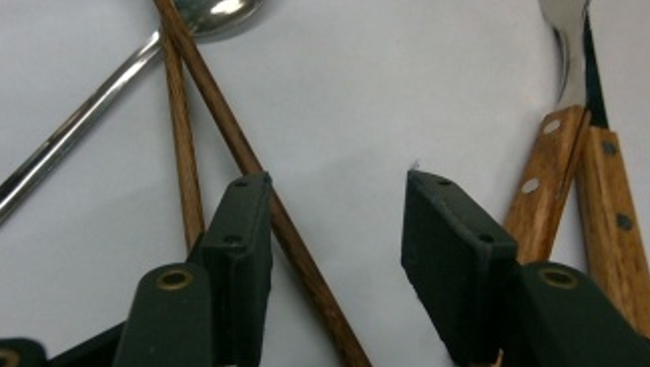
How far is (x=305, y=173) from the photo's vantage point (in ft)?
0.457

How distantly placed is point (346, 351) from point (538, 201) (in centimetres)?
7.5

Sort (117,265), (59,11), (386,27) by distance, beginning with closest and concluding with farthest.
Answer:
(117,265) → (59,11) → (386,27)

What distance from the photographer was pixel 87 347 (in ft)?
0.202

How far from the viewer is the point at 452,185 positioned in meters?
0.093

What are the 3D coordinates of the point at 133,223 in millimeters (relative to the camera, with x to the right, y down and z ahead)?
(-55, 12, 122)

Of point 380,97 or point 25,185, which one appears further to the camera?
point 380,97

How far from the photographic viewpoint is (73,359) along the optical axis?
0.059 meters

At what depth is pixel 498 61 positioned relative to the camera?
0.173 meters

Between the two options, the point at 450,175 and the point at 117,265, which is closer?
the point at 117,265

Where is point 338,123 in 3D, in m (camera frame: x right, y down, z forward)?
(0.004, -0.020, 0.148)

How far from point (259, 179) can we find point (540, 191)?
0.093 metres

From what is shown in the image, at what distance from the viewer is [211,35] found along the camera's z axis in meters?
0.150

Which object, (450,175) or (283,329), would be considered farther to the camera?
(450,175)

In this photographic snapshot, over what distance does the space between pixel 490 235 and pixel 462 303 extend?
1.3 centimetres

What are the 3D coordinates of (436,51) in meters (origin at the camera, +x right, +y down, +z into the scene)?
(0.042, -0.051, 0.168)

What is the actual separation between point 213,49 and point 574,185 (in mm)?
136

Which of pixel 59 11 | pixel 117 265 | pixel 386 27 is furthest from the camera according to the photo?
pixel 386 27

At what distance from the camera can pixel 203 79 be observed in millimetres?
139

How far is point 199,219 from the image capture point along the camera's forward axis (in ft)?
0.413

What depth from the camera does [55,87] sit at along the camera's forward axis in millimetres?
132
